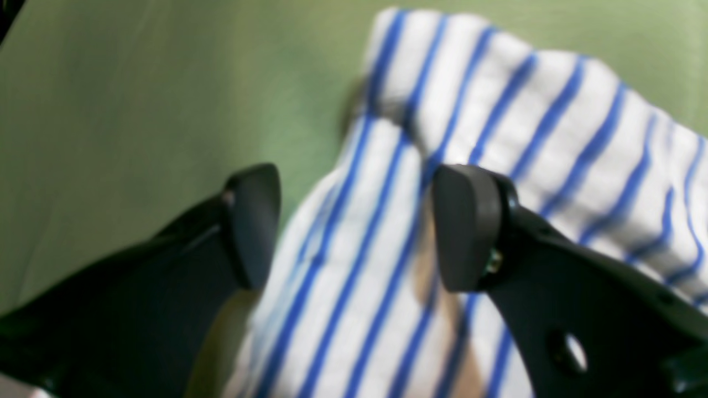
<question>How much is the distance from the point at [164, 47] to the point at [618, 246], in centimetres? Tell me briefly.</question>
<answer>Between the point at [164, 47] and the point at [618, 246], the distance is 22.0 centimetres.</answer>
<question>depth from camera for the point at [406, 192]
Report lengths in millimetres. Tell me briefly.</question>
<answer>Relative to the camera, the point at [406, 192] sits at a depth of 124 millimetres.</answer>
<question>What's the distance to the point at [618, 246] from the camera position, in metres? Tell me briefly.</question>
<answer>Measured from the camera, the point at [618, 246] is 0.116 metres away.</answer>
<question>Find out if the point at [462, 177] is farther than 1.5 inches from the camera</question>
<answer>yep</answer>
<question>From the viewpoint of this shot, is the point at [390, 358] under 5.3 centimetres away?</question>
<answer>nope</answer>
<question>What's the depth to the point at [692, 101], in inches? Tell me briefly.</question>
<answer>The point at [692, 101] is at a depth of 4.8 inches.</answer>
